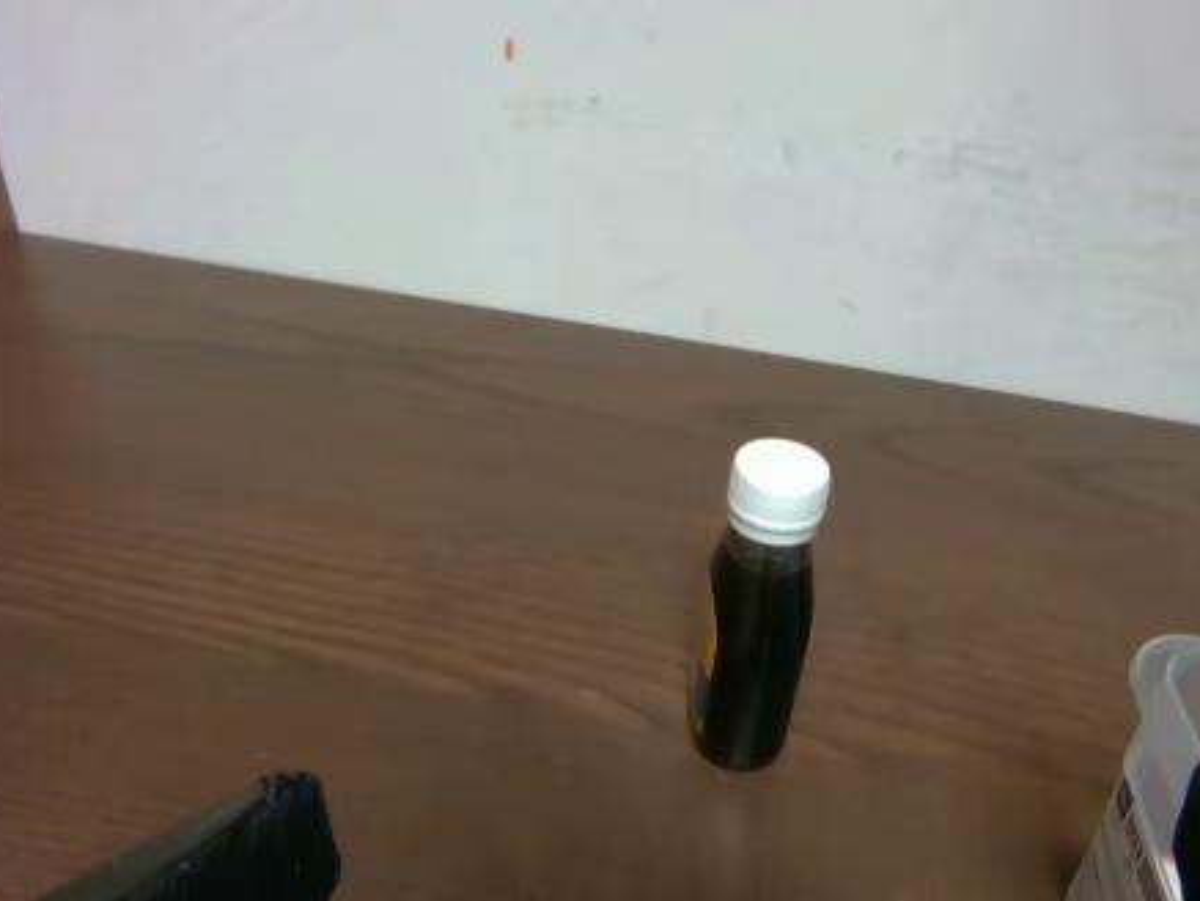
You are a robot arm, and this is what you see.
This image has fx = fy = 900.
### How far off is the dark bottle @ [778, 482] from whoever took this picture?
around 260 millimeters

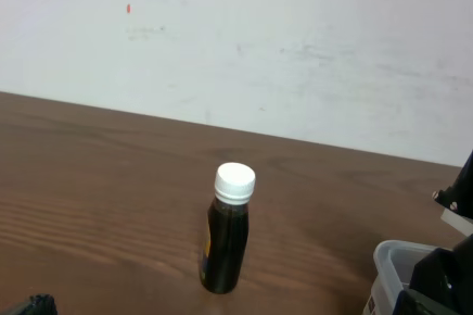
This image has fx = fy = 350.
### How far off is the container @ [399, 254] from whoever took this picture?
around 230 millimeters

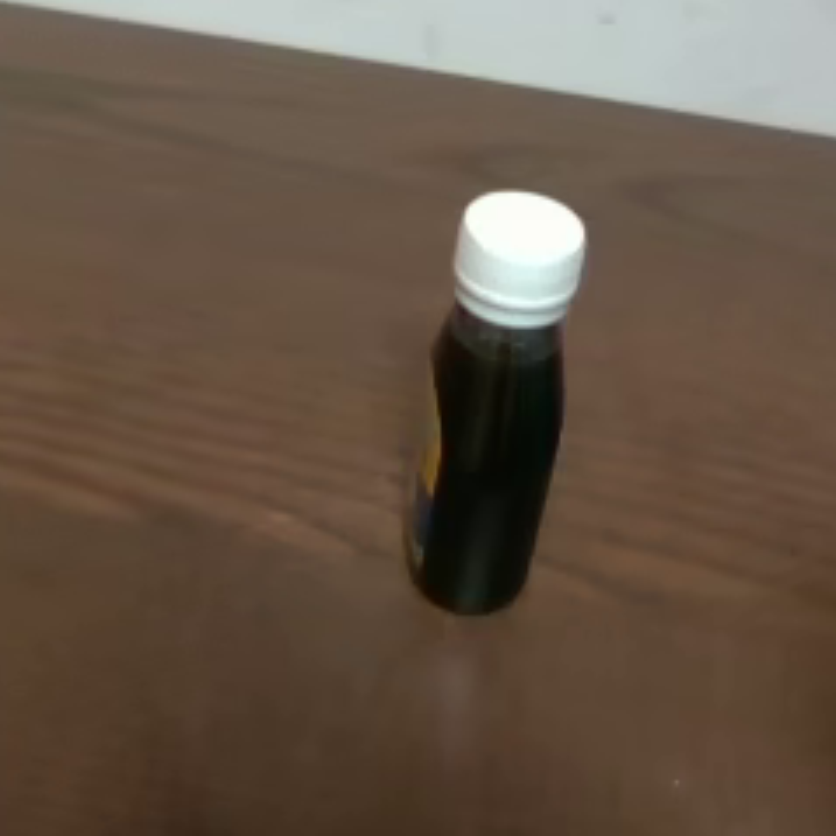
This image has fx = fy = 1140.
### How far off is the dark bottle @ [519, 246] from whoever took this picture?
around 260 millimeters

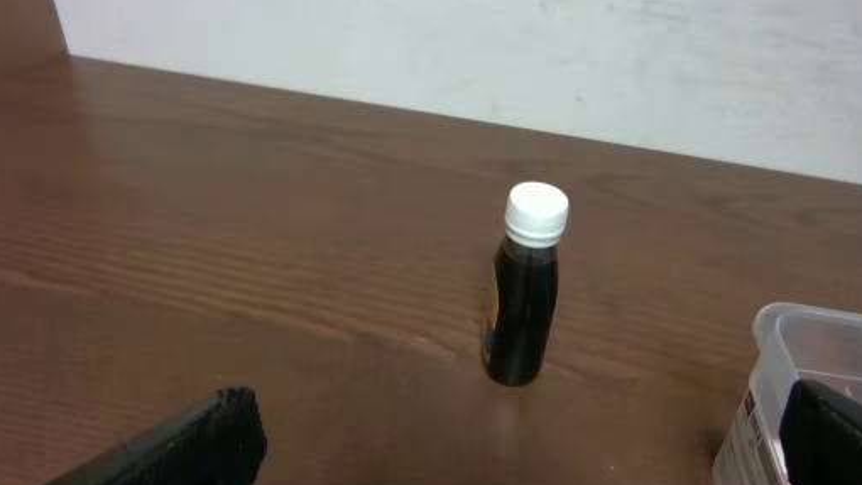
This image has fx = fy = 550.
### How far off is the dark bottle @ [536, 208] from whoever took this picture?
around 260 millimeters

